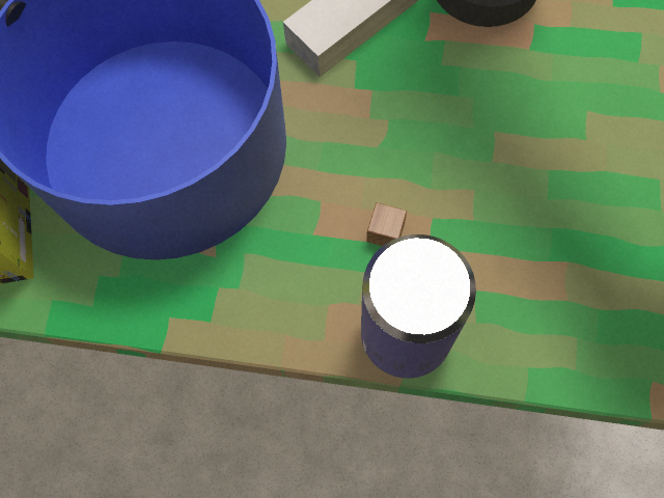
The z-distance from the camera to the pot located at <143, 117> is 24.5 inches.
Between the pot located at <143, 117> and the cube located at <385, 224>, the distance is 8.6 inches.
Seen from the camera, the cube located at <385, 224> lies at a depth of 22.3 inches.
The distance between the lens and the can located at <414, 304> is 17.5 inches.
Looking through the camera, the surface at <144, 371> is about 53.2 inches away.
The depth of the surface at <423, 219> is 23.3 inches.
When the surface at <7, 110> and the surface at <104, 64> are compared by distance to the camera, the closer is the surface at <7, 110>.
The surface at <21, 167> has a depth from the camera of 21.0 inches.
